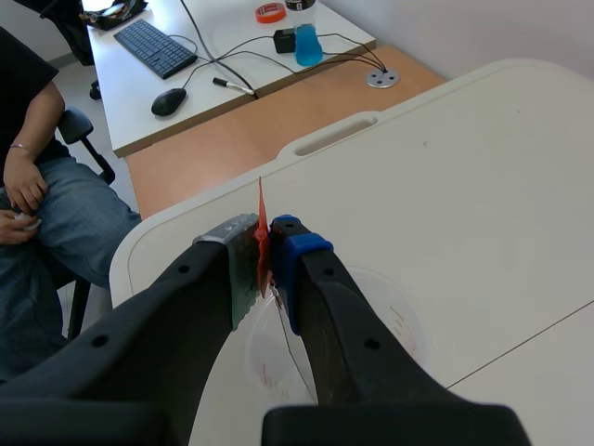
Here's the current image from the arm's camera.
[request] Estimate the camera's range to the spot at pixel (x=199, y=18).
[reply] 118.6 cm
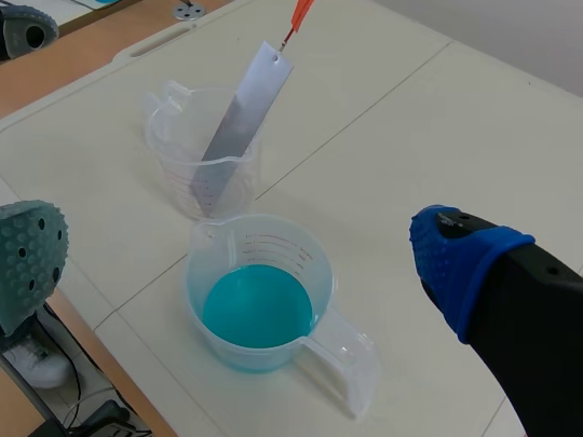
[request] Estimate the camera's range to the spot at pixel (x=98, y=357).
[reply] 31.1 cm
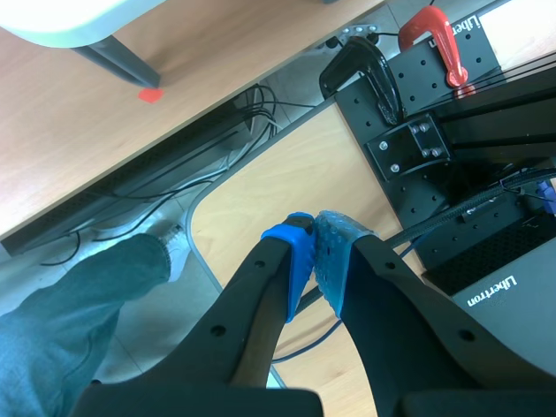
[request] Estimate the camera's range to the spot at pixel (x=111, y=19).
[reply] 21.4 cm
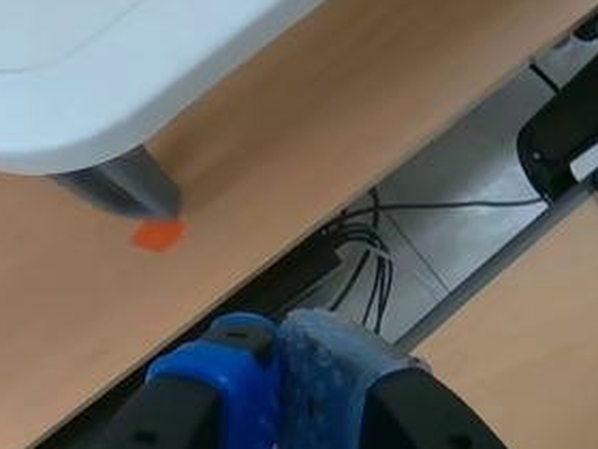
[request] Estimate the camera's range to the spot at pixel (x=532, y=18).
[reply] 46.4 cm
